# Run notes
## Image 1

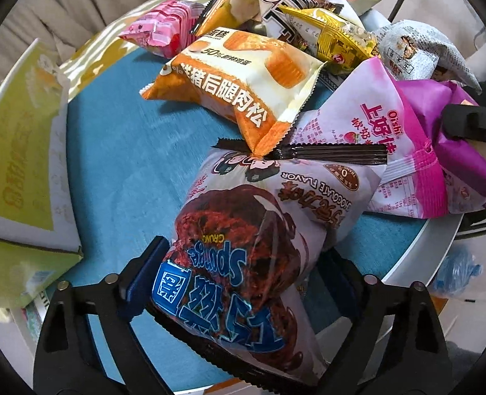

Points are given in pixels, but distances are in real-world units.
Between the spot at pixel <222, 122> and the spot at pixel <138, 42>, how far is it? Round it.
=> 6 in
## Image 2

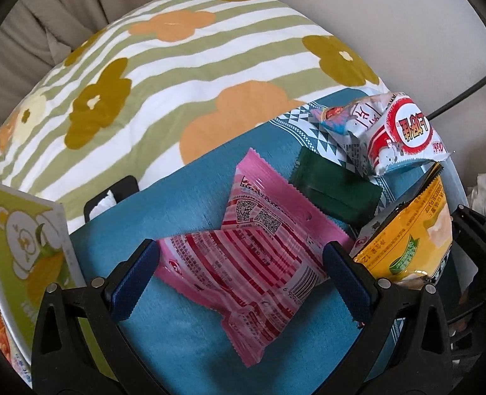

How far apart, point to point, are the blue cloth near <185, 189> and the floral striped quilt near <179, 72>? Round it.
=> 14 in
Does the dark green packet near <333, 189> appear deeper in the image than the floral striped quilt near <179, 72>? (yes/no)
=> no
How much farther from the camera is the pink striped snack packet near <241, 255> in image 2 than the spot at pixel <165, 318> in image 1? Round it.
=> 2 in
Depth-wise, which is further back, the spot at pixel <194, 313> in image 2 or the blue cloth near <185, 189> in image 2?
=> the blue cloth near <185, 189> in image 2
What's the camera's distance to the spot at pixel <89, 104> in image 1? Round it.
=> 6 in
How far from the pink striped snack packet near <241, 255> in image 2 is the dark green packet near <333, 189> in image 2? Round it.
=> 4 in
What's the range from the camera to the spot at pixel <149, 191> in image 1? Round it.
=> 5 in
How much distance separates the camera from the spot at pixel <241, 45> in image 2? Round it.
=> 16 in
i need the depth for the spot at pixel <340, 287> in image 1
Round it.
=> 3 in
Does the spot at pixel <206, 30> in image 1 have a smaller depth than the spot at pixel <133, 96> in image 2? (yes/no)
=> yes
